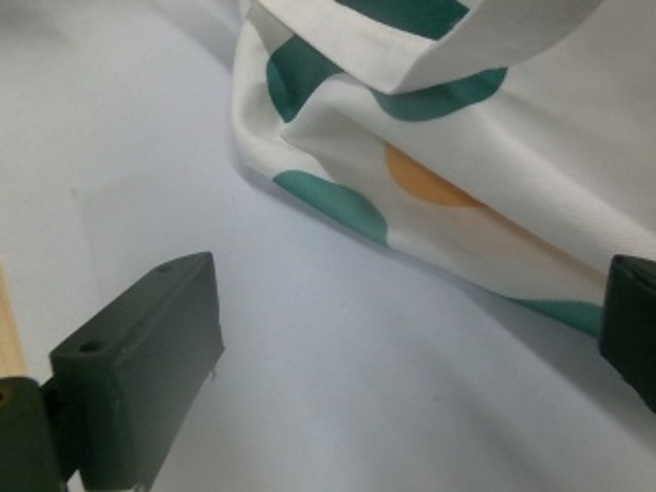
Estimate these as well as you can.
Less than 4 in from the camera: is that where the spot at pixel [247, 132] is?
No
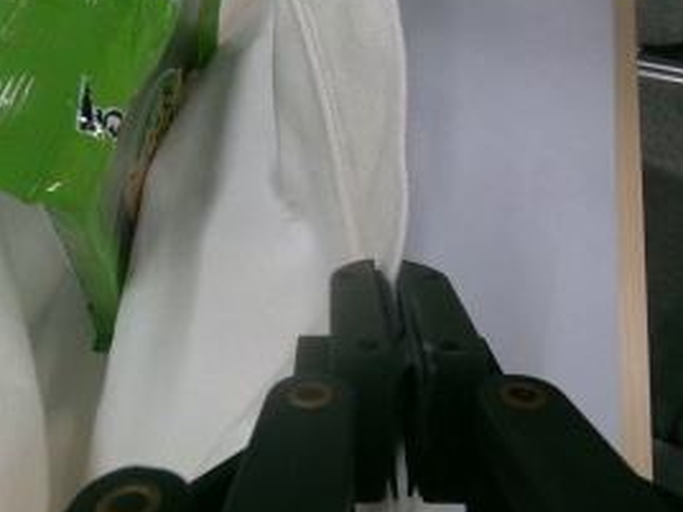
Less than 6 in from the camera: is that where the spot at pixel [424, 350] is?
Yes
